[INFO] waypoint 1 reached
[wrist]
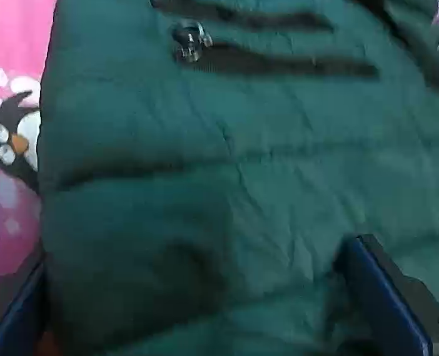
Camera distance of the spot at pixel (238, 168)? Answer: 11.9 cm
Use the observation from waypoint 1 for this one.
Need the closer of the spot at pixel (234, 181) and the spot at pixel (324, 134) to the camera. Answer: the spot at pixel (234, 181)
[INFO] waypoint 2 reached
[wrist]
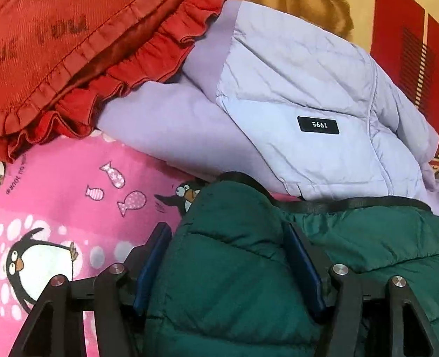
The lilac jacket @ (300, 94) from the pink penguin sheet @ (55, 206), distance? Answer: 21.8 cm
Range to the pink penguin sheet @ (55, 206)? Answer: 10.8 cm
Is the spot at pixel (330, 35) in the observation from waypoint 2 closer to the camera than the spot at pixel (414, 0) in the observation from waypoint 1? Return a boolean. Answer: true
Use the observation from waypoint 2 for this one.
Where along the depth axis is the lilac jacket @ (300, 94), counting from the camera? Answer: 18.2 cm
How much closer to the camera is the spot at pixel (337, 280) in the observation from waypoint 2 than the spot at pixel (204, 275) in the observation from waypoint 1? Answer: 3.0 cm
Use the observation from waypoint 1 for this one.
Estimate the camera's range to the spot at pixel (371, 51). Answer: 20.5 cm
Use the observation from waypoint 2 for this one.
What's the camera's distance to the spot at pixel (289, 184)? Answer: 16.2 cm
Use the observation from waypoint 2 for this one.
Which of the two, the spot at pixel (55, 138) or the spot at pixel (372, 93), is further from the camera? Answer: the spot at pixel (372, 93)
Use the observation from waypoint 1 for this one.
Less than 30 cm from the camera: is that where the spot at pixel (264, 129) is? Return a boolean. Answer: true
